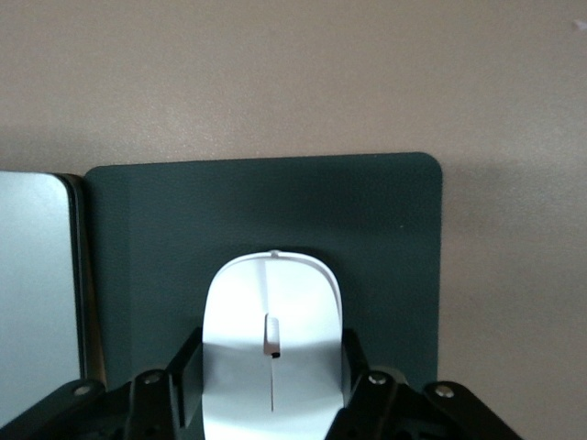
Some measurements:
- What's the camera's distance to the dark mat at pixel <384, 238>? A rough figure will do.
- 16 centimeters
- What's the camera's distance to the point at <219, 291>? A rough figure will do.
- 14 centimeters
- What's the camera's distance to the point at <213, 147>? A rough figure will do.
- 16 centimeters
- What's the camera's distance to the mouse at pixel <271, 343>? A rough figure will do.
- 13 centimeters
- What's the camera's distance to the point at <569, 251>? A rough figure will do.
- 16 centimeters
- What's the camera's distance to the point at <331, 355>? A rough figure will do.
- 14 centimeters
